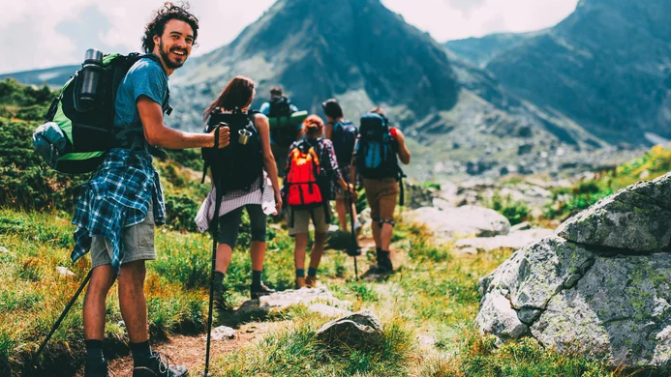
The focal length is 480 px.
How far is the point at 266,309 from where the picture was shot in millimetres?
5525

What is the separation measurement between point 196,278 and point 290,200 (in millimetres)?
1760

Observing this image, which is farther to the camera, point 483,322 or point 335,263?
point 335,263

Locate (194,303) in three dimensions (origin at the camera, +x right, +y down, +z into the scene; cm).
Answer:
(-148, 120, 510)

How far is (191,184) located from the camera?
10575 mm

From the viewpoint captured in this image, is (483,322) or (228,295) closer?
(483,322)

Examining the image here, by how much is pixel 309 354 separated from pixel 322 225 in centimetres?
311

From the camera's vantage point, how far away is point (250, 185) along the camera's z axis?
5813 millimetres

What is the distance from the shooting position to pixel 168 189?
31.5 ft

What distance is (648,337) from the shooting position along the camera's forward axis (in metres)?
3.85

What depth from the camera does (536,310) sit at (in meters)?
4.49

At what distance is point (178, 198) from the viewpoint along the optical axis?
9034 millimetres

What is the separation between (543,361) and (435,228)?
750cm

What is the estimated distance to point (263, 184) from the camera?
5.97m

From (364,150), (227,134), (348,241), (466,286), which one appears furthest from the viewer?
(348,241)

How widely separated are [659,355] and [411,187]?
13.2m

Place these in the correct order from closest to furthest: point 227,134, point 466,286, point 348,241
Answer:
point 227,134
point 466,286
point 348,241

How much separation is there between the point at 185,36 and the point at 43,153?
127 cm

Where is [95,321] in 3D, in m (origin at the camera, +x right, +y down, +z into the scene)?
(-1.66, 0.92, 3.40)

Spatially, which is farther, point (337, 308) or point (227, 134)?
point (337, 308)

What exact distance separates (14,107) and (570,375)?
10888mm

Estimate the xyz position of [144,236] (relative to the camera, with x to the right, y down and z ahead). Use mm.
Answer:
(-1364, 343, 3491)

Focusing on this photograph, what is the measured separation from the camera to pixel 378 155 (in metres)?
8.05
